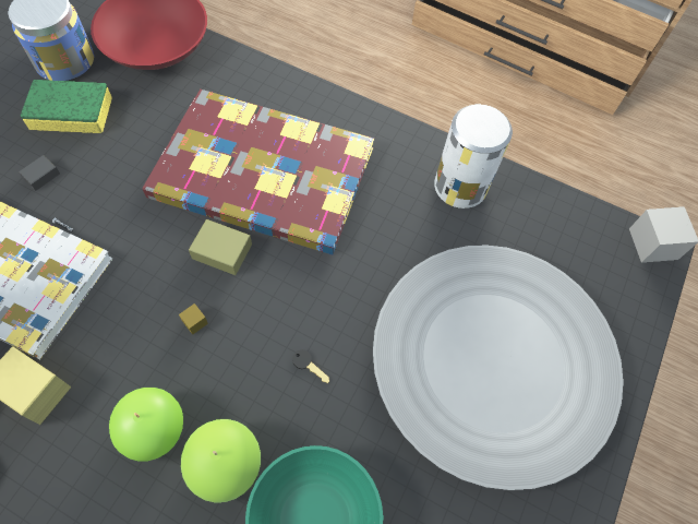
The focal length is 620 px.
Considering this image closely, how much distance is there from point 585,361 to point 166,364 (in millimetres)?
445

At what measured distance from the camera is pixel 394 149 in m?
0.791

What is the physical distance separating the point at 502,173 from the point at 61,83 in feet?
1.884

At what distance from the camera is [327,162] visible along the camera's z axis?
75.4cm

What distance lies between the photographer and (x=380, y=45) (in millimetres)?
1938

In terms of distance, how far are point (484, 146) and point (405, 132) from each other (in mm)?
178

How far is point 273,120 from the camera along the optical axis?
77.8 centimetres

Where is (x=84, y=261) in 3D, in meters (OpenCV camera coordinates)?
(-0.293, -0.001, 0.685)

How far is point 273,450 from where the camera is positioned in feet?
2.044

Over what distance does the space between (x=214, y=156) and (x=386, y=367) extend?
1.081ft

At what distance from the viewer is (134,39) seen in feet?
2.791

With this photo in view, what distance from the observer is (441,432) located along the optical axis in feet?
2.054

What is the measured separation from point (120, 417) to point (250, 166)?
12.76 inches

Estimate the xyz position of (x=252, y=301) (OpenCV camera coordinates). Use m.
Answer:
(-0.108, 0.044, 0.691)

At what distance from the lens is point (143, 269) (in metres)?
0.703

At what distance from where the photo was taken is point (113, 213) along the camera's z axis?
2.405 ft

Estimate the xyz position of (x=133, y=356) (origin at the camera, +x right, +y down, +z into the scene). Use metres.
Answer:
(-0.228, 0.100, 0.659)
